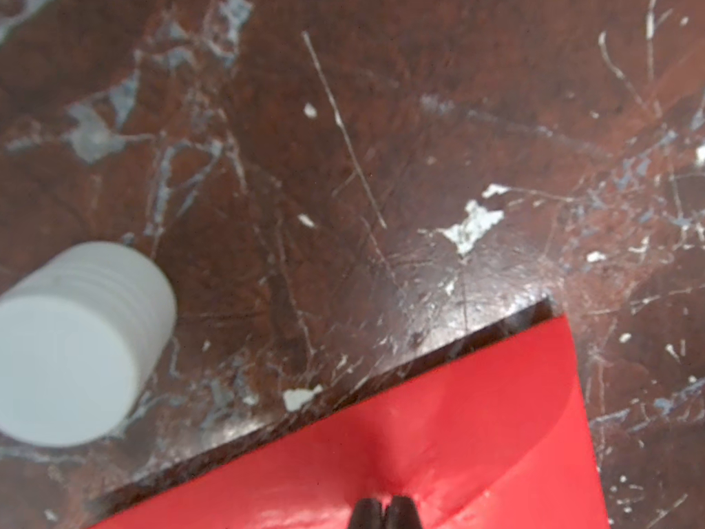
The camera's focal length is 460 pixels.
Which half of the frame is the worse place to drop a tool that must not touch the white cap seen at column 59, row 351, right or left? Left.
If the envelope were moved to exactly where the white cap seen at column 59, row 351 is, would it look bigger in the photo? Yes.
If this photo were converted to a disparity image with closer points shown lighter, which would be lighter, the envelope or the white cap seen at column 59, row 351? The white cap.
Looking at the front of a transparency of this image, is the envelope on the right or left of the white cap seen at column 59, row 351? Right.
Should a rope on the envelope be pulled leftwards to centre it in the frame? Yes.
